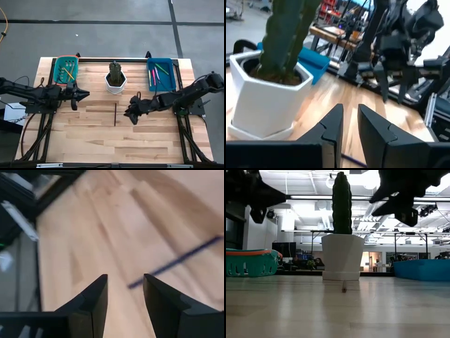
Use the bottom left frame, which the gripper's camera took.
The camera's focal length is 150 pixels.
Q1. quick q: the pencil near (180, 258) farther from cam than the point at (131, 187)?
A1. no

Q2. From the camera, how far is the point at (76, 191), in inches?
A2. roughly 19.4in

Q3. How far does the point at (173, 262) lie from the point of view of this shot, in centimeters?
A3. roughly 24.0cm

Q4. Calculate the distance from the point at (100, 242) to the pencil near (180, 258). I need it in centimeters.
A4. roughly 17.6cm

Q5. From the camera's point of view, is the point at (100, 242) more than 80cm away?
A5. no

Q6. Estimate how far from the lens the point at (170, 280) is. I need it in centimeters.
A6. roughly 23.3cm

